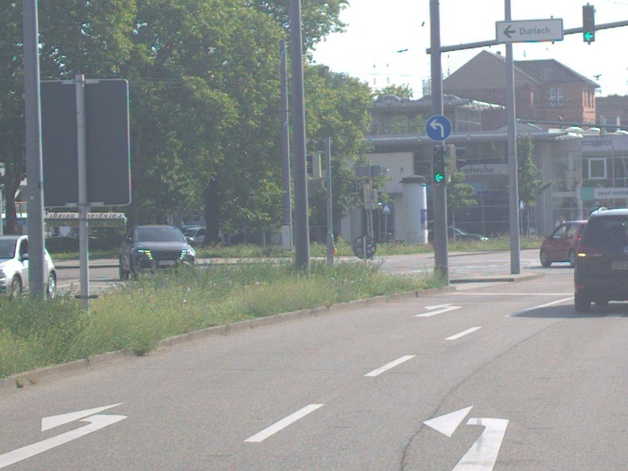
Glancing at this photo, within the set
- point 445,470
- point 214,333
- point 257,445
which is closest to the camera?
point 445,470

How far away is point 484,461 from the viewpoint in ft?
42.7

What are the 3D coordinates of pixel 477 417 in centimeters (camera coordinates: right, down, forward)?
(129, 142, 1605)

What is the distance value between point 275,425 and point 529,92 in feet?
125

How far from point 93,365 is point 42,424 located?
531 cm

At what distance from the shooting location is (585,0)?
44.9 metres

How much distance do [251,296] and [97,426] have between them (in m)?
14.7

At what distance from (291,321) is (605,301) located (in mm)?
6497

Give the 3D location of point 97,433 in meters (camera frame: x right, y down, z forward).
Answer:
(-1.58, 1.43, 14.91)

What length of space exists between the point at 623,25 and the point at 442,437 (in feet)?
103

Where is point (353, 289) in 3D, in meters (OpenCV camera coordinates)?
(0.67, 0.90, 34.10)

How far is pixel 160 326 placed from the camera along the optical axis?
2309 centimetres

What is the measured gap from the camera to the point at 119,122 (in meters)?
26.3

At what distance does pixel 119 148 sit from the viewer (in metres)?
26.4

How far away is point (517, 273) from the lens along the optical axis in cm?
4966

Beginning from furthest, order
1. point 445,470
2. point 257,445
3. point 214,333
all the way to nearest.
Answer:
point 214,333
point 257,445
point 445,470

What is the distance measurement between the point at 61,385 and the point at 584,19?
1089 inches

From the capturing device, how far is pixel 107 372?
20486 mm

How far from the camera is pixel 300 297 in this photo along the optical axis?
3036 centimetres

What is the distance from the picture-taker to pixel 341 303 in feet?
107

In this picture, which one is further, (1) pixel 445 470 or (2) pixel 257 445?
(2) pixel 257 445
